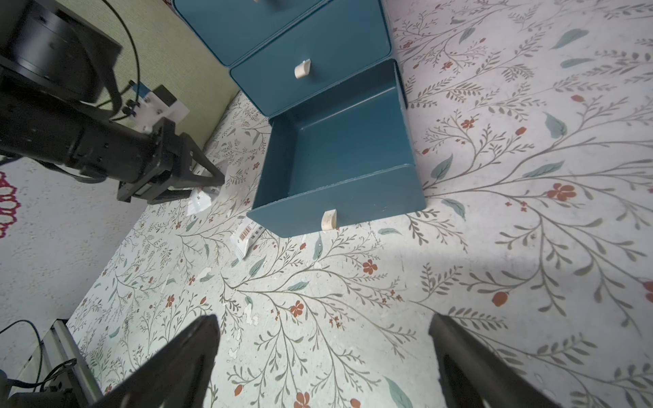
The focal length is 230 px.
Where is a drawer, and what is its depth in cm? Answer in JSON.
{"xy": [341, 37], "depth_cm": 24.2}
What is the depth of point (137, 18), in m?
0.50
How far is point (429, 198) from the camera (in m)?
0.23
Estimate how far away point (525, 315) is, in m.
0.16
